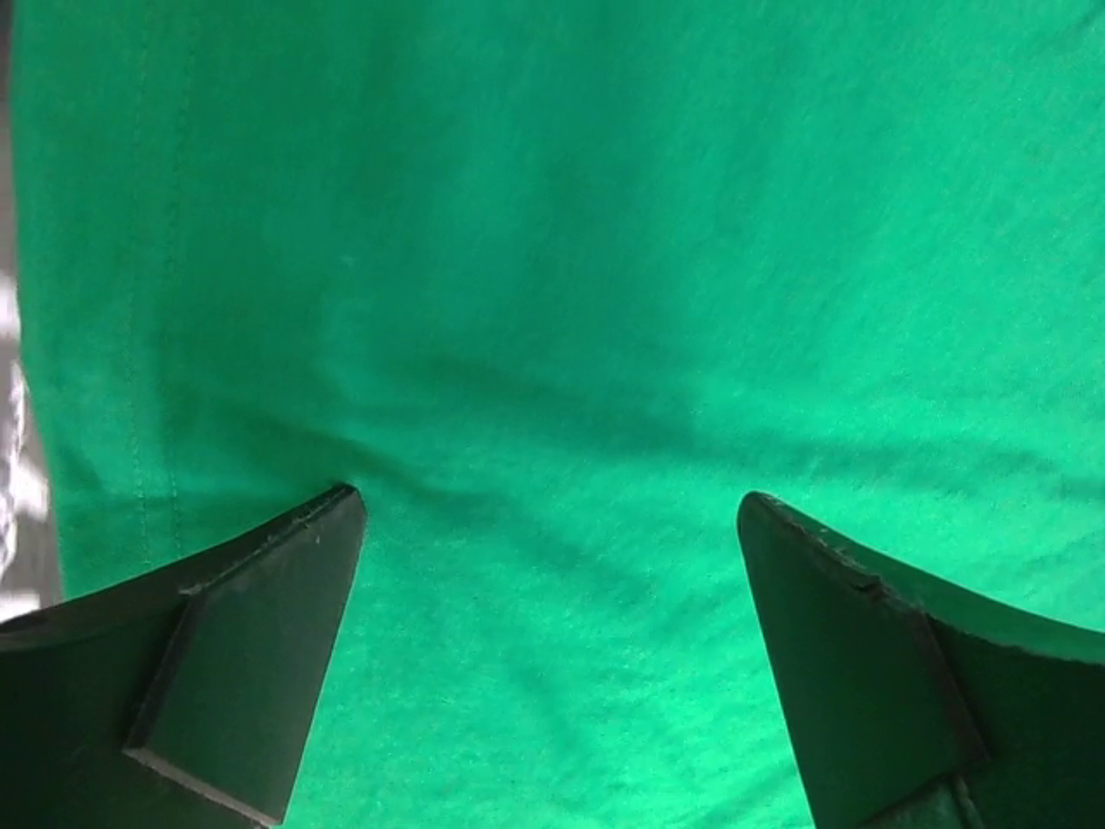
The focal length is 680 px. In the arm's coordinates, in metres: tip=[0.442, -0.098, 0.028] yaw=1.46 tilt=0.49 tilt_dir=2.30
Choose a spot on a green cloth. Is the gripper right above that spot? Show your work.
Green cloth: at (561, 275)
Going straight down, the gripper lands at: (534, 487)
Error right in the image ≈ 0.007 m
Error up in the image ≈ 0.049 m
Image right, in the arm's axes = (cos(yaw), sin(yaw)) = (cos(1.46), sin(1.46)) = (0.111, 0.994)
Image up, in the arm's axes = (-sin(yaw), cos(yaw)) = (-0.994, 0.111)
Move = error right · image right + error up · image up = 0.007 · (0.111, 0.994) + 0.049 · (-0.994, 0.111) = (-0.048, 0.012) m
New position = tip + move = (0.442, -0.098) + (-0.048, 0.012) = (0.394, -0.086) m
Distance to move = √((-0.048)² + 0.012²) = 0.049 m
Lined up (within 0.02 m)? 0.049 ≥ 0.02, so no
